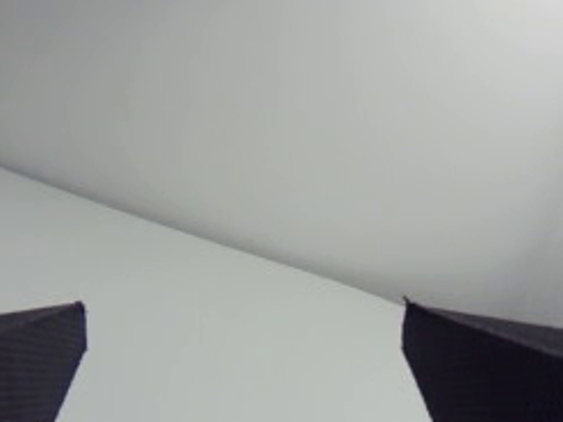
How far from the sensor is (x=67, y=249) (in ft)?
1.882

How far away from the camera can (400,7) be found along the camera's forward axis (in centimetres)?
72.5

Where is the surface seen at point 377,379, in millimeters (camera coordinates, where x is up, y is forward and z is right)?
(-179, 525, 102)

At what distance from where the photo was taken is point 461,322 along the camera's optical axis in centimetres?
9.4

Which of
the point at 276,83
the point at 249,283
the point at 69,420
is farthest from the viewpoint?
the point at 276,83

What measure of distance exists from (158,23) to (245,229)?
0.343 metres

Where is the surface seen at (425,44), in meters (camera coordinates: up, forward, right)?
(0.249, 0.739, 0.220)

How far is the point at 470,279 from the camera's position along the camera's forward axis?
83.5 centimetres

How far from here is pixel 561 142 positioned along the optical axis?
0.778m

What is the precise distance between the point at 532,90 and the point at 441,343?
0.786 metres

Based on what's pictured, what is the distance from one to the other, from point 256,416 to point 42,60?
0.637 meters

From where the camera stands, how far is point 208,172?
30.91 inches

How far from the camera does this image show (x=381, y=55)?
2.438 ft

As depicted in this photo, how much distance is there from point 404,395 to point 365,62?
475mm

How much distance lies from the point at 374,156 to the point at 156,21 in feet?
1.278

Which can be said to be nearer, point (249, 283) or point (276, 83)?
point (249, 283)

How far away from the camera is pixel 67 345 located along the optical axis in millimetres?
95

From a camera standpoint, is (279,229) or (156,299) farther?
(279,229)

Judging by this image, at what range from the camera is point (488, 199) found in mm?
801

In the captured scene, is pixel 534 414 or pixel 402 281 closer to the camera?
pixel 534 414

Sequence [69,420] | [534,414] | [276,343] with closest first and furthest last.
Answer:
[534,414] < [69,420] < [276,343]

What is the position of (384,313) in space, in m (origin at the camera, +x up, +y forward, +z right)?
(-0.148, 0.729, 0.148)

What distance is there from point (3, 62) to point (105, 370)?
1.957ft
